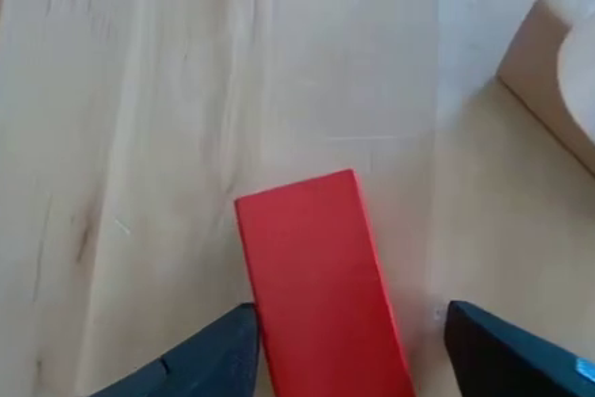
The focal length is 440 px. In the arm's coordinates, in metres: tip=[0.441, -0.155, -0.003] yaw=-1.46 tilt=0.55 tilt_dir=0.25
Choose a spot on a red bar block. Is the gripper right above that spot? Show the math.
Red bar block: at (324, 325)
Going straight down, the gripper lands at: (360, 320)
Gap right in the picture ≈ -0.008 m
Gap up in the picture ≈ -0.001 m
Picture right, in the arm's axes = (cos(yaw), sin(yaw)) = (cos(-1.46), sin(-1.46)) = (0.111, -0.994)
Picture up, in the arm's axes = (-sin(yaw), cos(yaw)) = (0.994, 0.111)
Move = gap right × picture right + gap up × picture up = -0.008 × (0.111, -0.994) + (-0.001) × (0.994, 0.111) = (-0.002, 0.008) m
Target = tip + move = (0.441, -0.155) + (-0.002, 0.008) = (0.439, -0.147) m
Length of the move = √((-0.002)² + 0.008²) = 0.008 m
Lined up (within 0.02 m)? 0.008 < 0.02, so yes
